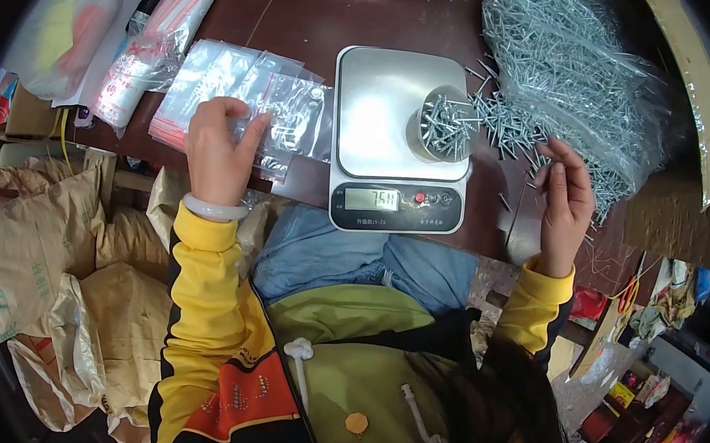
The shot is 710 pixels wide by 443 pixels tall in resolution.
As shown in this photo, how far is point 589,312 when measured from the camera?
1.922 feet

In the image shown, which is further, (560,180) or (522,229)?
(522,229)

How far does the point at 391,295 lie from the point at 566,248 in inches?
8.72

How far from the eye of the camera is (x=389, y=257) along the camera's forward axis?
389mm

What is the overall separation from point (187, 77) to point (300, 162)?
198mm

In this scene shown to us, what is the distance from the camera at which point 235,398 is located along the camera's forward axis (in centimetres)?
15.5

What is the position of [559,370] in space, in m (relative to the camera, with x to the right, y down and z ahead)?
(1.425, 1.031, 1.144)

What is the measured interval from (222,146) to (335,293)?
20.9cm

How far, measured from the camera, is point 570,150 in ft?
0.582

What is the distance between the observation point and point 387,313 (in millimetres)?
293

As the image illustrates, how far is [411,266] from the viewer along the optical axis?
1.213 feet

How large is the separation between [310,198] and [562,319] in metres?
0.339

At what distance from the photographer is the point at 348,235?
0.336 m

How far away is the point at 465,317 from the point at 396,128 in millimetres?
301

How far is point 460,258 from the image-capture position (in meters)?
0.348

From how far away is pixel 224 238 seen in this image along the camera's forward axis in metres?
0.224

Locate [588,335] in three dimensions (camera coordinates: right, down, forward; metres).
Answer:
(0.710, 0.342, 0.484)

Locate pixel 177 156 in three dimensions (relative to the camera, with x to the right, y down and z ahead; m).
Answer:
(-0.230, -0.086, 0.269)

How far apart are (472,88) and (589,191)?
0.189m
